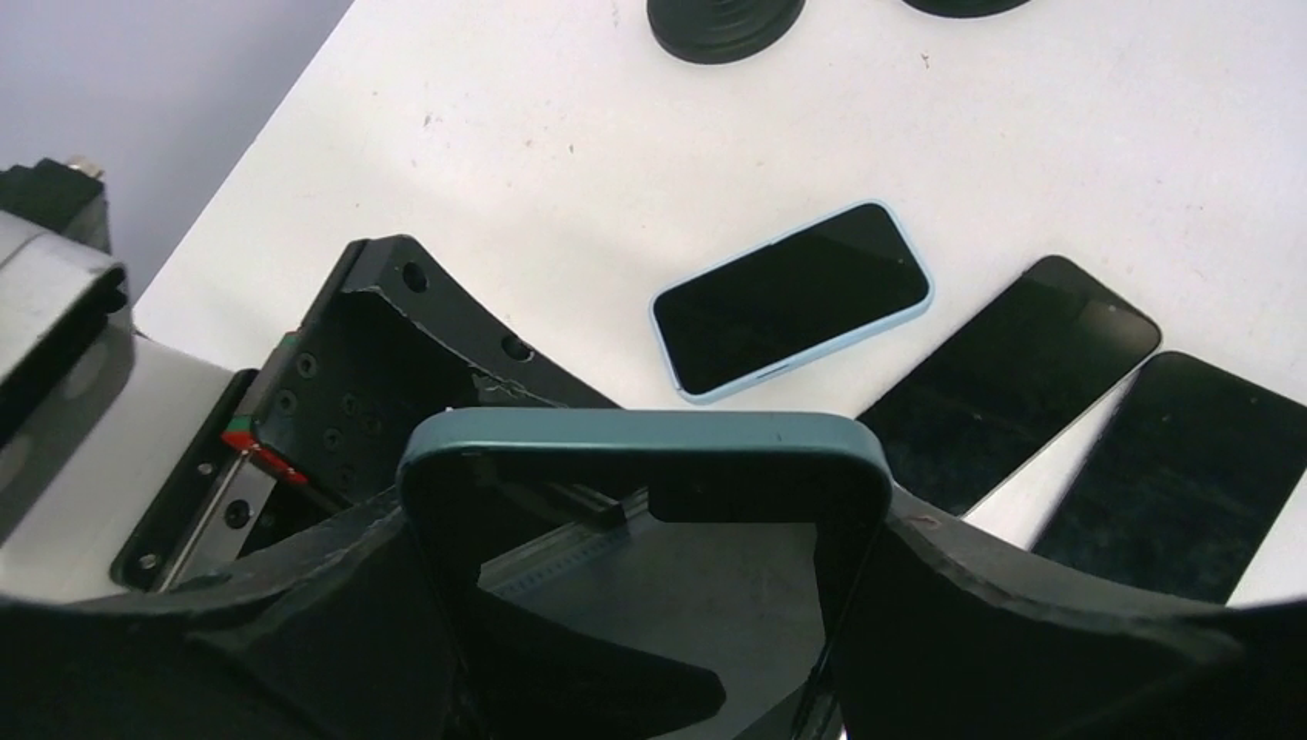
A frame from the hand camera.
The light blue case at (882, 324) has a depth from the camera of 36.5cm.
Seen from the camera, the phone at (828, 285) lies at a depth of 37.9cm.
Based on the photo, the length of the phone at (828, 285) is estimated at 15.2cm.
